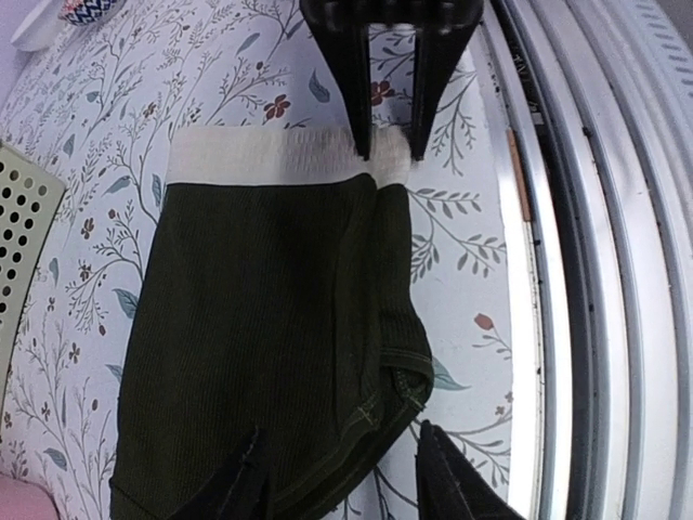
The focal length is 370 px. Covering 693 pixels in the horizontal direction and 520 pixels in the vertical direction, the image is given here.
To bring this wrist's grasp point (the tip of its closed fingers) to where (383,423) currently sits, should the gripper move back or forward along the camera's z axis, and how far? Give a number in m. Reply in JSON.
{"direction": "forward", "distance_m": 0.046}

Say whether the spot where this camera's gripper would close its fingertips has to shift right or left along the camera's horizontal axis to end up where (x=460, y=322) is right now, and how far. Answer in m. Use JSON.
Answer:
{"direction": "right", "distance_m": 0.049}

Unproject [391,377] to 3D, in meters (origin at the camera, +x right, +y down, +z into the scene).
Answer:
(0.019, 0.049, 0.142)

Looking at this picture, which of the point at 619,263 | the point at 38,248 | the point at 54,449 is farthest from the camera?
the point at 38,248

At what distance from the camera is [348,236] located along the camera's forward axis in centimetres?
16.2

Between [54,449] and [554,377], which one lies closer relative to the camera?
[554,377]

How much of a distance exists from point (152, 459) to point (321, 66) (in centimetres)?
24.8

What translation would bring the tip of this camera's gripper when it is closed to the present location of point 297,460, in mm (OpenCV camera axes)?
(-20, 36, 46)

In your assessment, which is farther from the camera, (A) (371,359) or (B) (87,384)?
(B) (87,384)

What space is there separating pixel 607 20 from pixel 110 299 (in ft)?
1.26

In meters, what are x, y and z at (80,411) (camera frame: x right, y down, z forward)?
(-0.176, 0.104, 0.189)

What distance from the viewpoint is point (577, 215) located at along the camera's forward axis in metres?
0.16

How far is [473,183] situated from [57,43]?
0.67 meters

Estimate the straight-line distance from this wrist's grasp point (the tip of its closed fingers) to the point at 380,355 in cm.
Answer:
5.0

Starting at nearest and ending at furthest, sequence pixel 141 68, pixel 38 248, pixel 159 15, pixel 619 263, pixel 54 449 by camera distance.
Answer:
pixel 619 263 → pixel 54 449 → pixel 38 248 → pixel 141 68 → pixel 159 15

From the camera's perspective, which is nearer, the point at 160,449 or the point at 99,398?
the point at 160,449

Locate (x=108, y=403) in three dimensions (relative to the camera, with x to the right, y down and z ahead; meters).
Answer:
(-0.145, 0.092, 0.184)

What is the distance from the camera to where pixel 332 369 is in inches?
5.81

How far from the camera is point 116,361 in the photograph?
0.627 ft

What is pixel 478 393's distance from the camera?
140mm

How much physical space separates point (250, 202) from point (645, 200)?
203mm

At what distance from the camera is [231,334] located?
0.17m

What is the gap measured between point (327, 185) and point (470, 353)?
0.334 feet

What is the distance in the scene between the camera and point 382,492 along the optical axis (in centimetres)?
13.6

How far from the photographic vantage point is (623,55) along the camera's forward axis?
0.532 feet

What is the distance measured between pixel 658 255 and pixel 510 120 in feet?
0.34

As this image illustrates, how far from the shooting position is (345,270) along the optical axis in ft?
0.51
